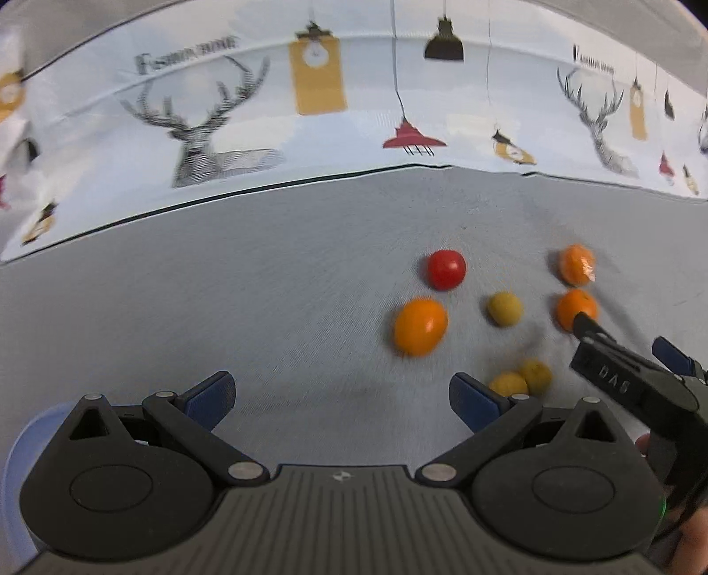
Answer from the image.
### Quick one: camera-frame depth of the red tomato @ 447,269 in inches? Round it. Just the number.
9

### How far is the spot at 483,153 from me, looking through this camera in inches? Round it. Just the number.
13

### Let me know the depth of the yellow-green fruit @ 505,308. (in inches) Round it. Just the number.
9

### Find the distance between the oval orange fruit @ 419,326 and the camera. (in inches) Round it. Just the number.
8

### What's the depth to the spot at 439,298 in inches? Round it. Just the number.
10

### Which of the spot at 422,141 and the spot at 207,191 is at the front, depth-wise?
spot at 207,191

